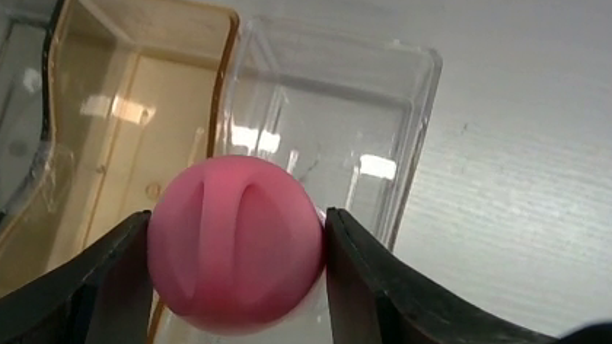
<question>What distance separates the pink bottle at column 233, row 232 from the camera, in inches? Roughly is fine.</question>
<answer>roughly 5in</answer>
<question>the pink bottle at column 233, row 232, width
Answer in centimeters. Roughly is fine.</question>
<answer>roughly 4cm</answer>
